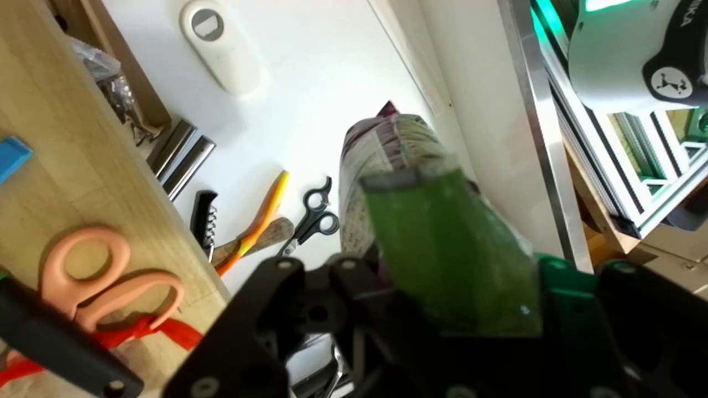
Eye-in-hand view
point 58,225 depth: 25.5 cm
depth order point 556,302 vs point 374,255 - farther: point 374,255
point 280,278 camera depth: 11.4 cm
